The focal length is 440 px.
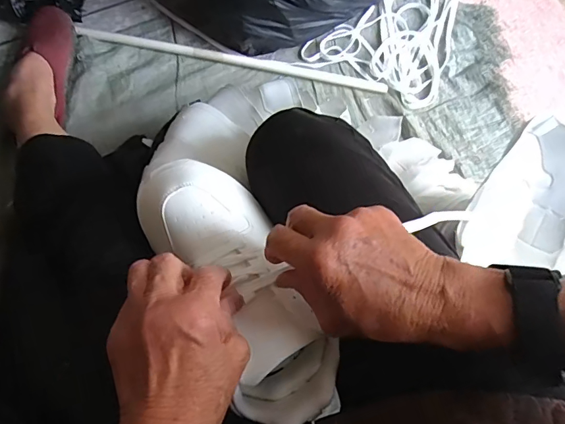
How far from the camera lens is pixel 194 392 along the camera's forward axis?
0.860 ft

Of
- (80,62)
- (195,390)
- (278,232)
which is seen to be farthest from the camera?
(80,62)

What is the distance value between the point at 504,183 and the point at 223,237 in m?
0.417

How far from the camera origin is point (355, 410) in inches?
13.98

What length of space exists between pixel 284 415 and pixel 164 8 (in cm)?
77.3

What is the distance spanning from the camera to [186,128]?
1.810ft

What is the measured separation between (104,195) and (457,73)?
2.336 feet

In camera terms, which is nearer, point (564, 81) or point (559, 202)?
point (559, 202)

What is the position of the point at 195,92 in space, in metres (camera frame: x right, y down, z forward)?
(-0.164, -0.224, 0.831)

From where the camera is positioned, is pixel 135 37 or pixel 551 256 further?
pixel 135 37

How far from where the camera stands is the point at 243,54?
2.737ft

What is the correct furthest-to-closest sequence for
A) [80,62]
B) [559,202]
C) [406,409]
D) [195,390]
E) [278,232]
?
1. [80,62]
2. [559,202]
3. [406,409]
4. [278,232]
5. [195,390]

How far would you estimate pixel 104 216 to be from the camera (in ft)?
1.437

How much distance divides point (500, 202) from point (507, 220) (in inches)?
1.07

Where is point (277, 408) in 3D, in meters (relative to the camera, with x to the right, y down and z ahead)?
(-0.004, 0.167, 0.376)

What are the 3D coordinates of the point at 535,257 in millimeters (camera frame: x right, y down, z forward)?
(347, 62, 609)

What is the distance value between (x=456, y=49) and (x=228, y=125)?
0.552 meters

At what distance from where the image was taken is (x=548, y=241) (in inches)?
23.60

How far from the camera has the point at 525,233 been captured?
610 millimetres

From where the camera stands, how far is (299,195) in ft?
1.406

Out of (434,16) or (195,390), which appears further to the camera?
(434,16)

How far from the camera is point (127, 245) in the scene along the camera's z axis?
438 millimetres

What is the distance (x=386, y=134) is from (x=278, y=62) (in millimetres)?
284
